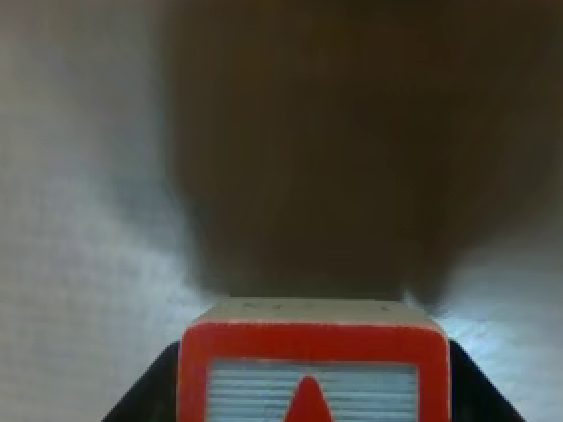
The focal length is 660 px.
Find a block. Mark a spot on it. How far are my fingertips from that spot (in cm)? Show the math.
Where the fingertips would meet: at (293, 382), depth ≈ 9.5 cm
Block: at (315, 378), depth ≈ 7.5 cm
Forward = object depth − fingertip depth = 7.5 − 9.5 = -2.0 cm
Right of the fingertips ≈ 0.3 cm
Down from the fingertips ≈ -0.8 cm
Straight-line distance = √(forward² + right² + down²) = √((-2.0)² + 0.3² + (-0.8)²) = 2.2 cm
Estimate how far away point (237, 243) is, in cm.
10.2
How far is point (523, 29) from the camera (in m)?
0.088
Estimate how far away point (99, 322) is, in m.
0.109
